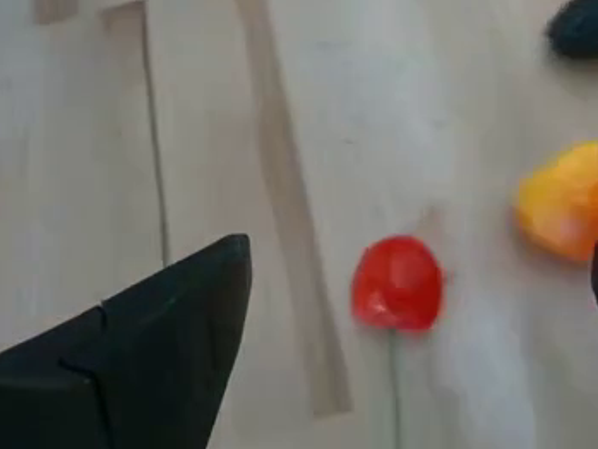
The width of the red berry seen at (396,283) is 2 centimeters.
distance from the dark berry seen at (593,24) to the red berry seen at (396,283) is roughly 10 centimeters
